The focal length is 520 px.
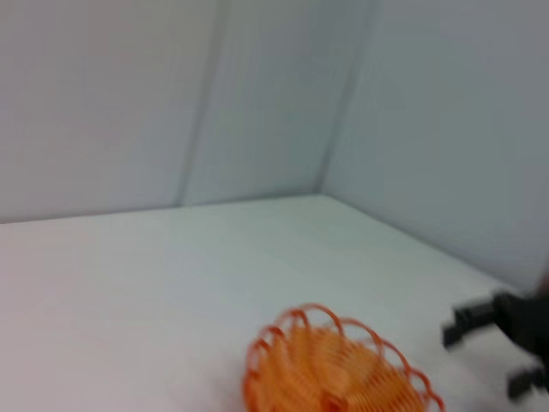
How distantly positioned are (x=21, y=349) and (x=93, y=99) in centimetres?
24.8

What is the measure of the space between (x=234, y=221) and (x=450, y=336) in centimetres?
30.8

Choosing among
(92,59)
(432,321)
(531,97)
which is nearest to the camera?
(92,59)

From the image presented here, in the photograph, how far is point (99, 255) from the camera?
0.451 meters

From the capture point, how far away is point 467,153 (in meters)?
0.816

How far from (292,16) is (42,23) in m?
0.352

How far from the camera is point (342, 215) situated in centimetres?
86.3

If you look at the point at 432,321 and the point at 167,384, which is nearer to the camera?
the point at 167,384

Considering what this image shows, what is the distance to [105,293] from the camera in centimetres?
39.7

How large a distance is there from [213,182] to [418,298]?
0.289 metres

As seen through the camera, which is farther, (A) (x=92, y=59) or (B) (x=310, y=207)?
(B) (x=310, y=207)

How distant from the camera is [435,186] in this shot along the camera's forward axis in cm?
84.6

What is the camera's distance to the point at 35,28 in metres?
0.411

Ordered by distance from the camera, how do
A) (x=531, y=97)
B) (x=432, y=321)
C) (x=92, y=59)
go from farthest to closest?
(x=531, y=97)
(x=432, y=321)
(x=92, y=59)

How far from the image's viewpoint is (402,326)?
527 millimetres

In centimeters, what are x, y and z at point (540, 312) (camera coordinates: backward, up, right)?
(-42.5, -8.4, 21.9)

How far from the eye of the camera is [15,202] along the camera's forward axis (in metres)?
0.453

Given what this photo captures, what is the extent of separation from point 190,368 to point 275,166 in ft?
1.572

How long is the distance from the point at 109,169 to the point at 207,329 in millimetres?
213

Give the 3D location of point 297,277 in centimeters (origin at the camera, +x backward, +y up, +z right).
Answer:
(-55.1, -7.3, 3.0)

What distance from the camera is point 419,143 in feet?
2.810

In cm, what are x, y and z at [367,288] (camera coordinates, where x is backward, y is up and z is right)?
(-59.0, -9.1, 11.1)

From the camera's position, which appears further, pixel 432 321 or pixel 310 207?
pixel 310 207
